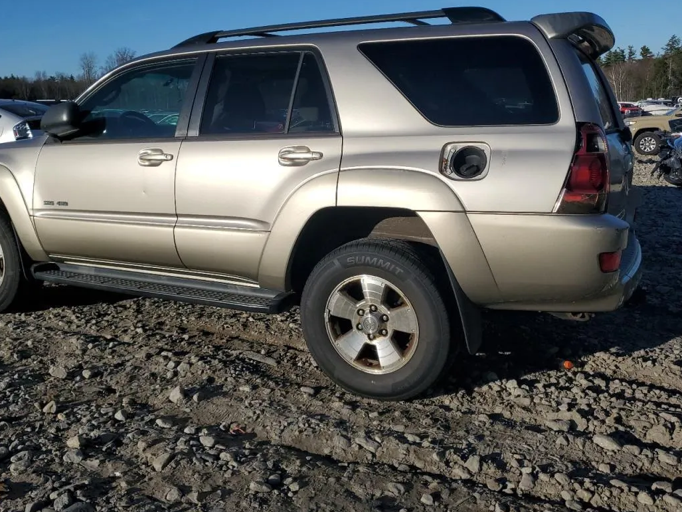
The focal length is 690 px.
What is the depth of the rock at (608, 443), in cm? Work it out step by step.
Opposite edges: (593, 436), (620, 449)
True size ~ 13.5 cm
Apparent size = sqrt((620 - 593)**2 + (449 - 436)**2) = 30 px
Distance from the camera = focal length * true size / apparent size = 690 * 13.5 / 30 = 310.5 cm
